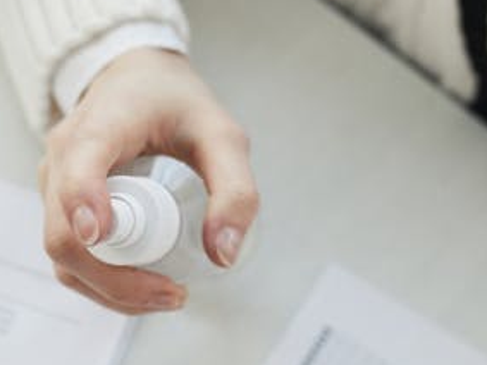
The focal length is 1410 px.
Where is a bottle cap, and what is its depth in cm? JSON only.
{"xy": [138, 222], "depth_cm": 57.3}
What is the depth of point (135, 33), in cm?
65.7
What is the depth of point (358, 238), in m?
0.717
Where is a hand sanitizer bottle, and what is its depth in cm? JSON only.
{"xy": [157, 219], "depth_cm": 57.9}
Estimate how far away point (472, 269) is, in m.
0.723
